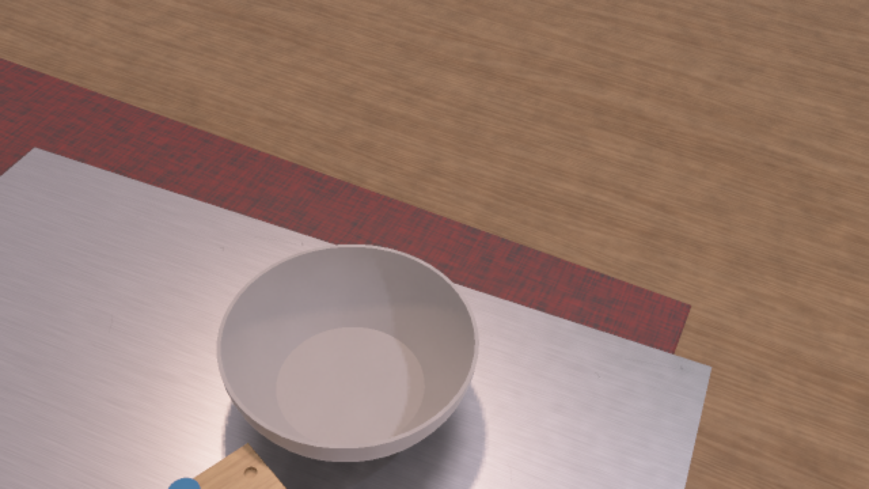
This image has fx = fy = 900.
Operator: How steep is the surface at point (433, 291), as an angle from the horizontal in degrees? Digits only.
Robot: 72
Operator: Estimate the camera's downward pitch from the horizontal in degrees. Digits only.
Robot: 45
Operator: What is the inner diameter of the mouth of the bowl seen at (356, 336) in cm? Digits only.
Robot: 18
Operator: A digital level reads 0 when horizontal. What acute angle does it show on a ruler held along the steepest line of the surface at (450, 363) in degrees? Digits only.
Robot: 51
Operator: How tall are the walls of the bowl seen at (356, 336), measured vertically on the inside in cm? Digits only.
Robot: 6
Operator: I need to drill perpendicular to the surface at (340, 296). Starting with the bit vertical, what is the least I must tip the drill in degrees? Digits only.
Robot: 50
